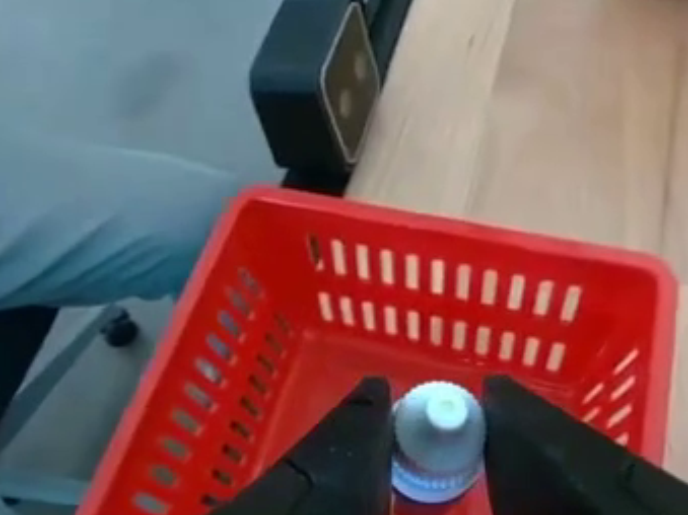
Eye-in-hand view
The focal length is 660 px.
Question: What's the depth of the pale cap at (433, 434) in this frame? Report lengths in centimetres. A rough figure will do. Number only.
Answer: 10

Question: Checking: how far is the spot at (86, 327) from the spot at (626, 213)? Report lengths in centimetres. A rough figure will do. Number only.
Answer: 99

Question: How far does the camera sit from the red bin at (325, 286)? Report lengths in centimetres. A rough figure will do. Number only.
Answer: 19

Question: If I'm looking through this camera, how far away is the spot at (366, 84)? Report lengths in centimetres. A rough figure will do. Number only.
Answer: 24

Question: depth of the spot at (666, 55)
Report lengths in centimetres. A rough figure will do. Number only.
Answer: 26

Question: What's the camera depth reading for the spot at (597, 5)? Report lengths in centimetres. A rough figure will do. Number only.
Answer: 28

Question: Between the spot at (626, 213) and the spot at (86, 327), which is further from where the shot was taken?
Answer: spot at (86, 327)

